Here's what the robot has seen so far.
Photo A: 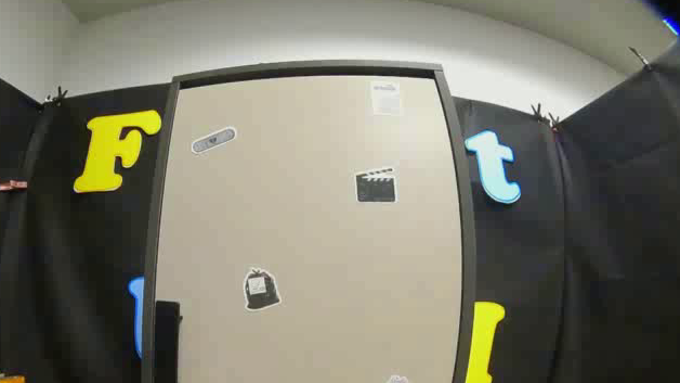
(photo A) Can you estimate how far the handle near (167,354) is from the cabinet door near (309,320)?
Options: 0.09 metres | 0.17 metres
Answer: 0.17 metres
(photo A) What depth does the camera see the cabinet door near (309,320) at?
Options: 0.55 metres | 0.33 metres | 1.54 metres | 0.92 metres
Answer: 0.33 metres
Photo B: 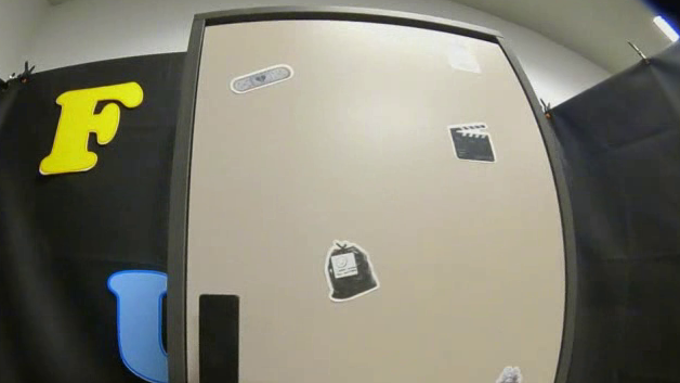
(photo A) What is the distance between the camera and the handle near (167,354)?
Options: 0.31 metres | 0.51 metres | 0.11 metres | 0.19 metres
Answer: 0.31 metres
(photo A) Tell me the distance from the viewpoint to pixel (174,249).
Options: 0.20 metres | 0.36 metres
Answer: 0.36 metres
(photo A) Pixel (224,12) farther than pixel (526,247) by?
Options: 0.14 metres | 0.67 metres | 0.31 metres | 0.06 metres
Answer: 0.31 metres
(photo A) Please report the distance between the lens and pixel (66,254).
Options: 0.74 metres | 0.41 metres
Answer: 0.74 metres
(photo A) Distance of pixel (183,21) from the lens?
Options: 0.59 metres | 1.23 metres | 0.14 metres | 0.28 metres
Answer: 1.23 metres
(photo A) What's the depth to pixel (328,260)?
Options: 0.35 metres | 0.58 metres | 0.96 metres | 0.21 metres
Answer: 0.35 metres
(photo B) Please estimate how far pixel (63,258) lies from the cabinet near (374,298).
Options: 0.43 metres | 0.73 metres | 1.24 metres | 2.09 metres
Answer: 0.73 metres
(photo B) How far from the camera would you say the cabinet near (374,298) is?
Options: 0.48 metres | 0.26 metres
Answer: 0.26 metres
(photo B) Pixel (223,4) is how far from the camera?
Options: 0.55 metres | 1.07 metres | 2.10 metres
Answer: 1.07 metres
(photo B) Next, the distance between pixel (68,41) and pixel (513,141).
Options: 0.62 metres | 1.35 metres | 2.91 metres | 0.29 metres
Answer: 1.35 metres
